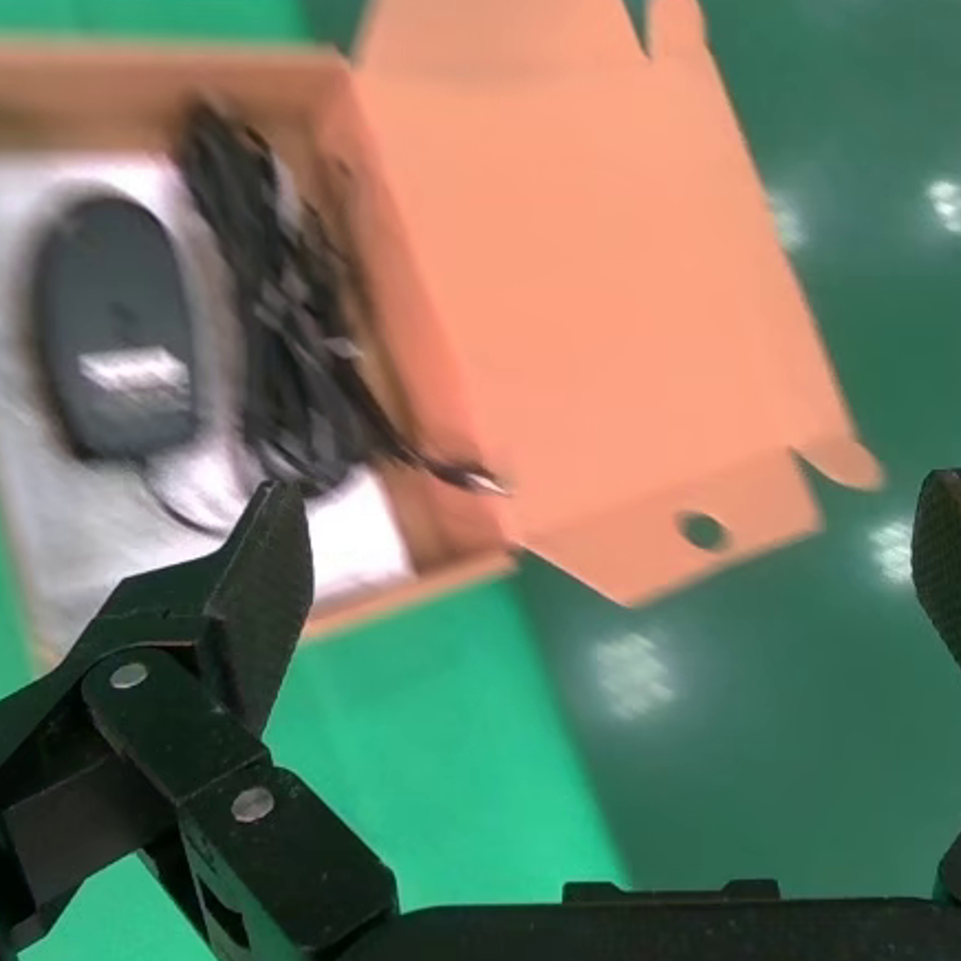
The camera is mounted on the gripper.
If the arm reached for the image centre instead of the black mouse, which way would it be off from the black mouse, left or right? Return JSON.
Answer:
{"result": "right"}
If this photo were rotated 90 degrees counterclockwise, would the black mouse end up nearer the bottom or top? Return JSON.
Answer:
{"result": "bottom"}
